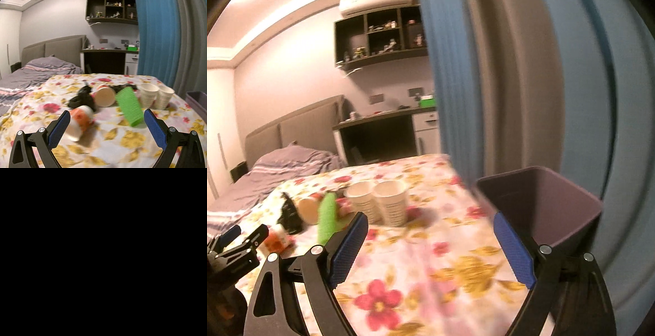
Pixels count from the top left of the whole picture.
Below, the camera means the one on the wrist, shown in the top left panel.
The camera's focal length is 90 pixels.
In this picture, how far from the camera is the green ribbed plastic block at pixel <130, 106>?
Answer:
24.3cm.
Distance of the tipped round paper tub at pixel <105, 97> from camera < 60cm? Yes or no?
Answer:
Yes.
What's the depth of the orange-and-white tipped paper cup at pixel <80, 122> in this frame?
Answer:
17.8cm.
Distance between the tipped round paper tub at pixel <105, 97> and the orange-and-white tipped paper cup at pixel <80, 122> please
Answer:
14.2cm.
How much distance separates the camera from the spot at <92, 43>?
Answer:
177.3cm.
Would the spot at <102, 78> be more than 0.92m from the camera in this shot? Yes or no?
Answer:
No.
